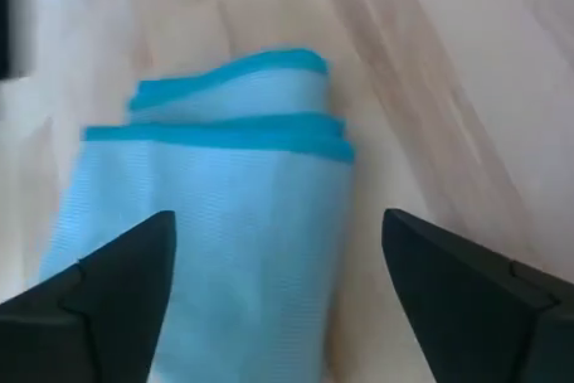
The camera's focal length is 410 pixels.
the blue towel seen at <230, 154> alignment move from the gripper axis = Left 1.4 cm, up 1.4 cm.
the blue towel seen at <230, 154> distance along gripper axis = 2.2 cm.
